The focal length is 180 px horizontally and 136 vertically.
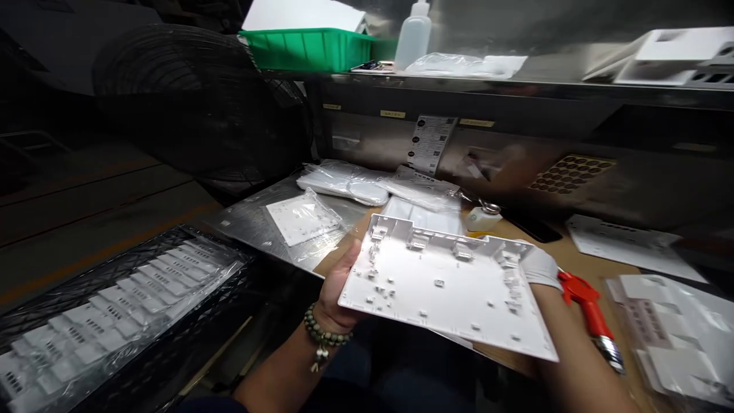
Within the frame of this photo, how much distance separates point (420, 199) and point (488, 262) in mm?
311

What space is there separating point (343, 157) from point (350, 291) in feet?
2.038

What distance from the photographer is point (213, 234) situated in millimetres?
625

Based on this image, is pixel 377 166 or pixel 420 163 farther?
pixel 377 166

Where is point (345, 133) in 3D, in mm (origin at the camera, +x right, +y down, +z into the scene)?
(-77, -343, 643)

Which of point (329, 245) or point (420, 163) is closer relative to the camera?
point (329, 245)

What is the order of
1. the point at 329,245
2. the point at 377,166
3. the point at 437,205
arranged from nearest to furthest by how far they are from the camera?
the point at 329,245
the point at 437,205
the point at 377,166

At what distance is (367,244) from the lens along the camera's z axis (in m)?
0.267

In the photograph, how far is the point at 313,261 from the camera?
1.349 feet

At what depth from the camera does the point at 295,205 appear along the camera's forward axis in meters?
0.562

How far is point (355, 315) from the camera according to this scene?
0.693 feet

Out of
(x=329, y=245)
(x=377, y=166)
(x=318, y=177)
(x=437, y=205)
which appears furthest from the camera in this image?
(x=377, y=166)

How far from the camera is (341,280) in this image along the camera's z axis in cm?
21.8

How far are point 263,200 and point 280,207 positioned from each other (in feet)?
0.288

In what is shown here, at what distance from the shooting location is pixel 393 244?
0.893 ft

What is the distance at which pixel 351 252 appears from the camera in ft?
0.767

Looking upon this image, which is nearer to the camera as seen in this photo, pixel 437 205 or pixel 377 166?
pixel 437 205

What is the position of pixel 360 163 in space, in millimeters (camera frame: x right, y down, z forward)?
(-24, -218, 685)

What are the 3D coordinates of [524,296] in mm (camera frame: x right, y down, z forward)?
(195, 147, 225)

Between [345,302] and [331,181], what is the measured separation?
1.582 ft

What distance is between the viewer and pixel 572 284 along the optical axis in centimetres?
37.5

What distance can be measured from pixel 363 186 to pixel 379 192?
62 millimetres

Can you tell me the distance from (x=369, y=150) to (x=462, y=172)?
34.9cm
